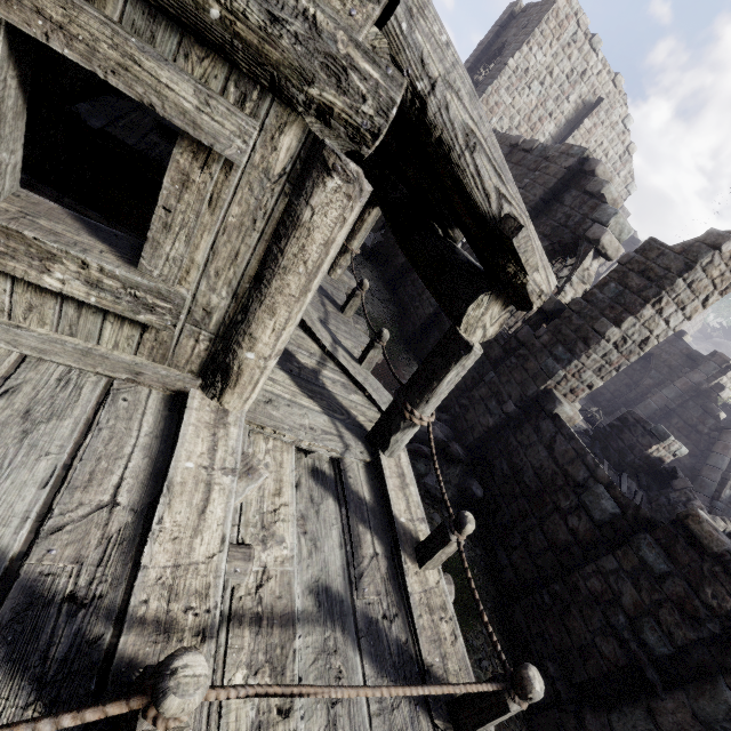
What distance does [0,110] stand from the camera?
5.79 feet

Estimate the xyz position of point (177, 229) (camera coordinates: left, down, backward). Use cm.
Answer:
(113, -82, -221)

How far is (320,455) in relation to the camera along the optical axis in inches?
151

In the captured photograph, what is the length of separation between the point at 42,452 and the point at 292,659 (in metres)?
2.04

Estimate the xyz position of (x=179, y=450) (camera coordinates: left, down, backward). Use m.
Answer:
(1.32, 0.61, -2.60)

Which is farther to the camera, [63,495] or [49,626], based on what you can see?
[63,495]

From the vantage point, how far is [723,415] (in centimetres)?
1725

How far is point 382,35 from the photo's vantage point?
1.90 meters

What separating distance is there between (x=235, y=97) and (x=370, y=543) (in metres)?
3.51

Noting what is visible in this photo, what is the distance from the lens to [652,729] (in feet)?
15.5

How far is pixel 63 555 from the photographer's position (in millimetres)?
1922

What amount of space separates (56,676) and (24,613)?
0.32m

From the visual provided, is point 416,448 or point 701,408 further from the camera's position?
point 701,408

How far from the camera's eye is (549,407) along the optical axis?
27.0 ft

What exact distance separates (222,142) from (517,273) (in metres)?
2.37

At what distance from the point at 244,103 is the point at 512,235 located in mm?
1840

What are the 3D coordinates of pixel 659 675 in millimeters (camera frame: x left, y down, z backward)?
(-4061, 4282, -5047)

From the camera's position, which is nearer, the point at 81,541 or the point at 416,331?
the point at 81,541

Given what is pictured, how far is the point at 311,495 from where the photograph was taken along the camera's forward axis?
348 cm

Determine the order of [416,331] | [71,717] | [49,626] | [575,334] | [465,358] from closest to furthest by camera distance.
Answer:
[71,717] < [49,626] < [465,358] < [575,334] < [416,331]

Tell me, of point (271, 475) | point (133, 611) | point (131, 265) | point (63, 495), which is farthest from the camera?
point (271, 475)

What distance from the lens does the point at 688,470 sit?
17.1 metres

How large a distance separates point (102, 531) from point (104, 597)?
0.35m
